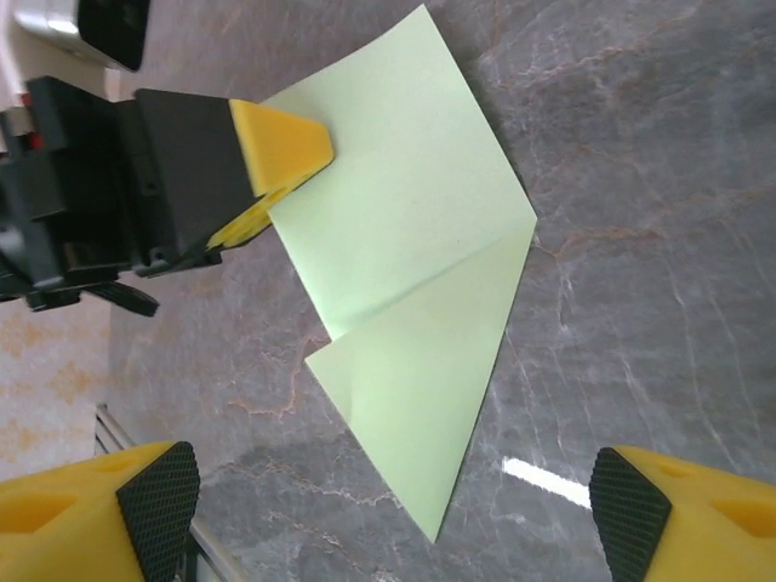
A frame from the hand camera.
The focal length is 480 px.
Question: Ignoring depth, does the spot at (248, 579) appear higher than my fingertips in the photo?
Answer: no

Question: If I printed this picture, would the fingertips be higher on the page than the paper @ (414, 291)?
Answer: no

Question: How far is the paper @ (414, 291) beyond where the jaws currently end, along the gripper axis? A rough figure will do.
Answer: 10 cm

